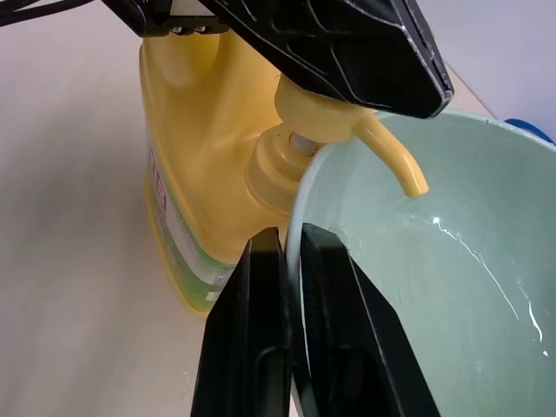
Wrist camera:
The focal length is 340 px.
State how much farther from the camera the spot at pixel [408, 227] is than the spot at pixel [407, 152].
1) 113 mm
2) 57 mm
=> 2
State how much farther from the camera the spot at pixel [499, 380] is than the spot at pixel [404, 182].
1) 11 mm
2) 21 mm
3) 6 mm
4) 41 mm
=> 4
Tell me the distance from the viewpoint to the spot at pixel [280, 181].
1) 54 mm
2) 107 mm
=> 2
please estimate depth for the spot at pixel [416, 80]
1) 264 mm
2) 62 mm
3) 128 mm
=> 2
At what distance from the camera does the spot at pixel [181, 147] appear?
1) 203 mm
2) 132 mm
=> 2
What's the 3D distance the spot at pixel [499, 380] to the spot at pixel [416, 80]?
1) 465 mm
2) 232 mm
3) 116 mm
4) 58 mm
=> 3
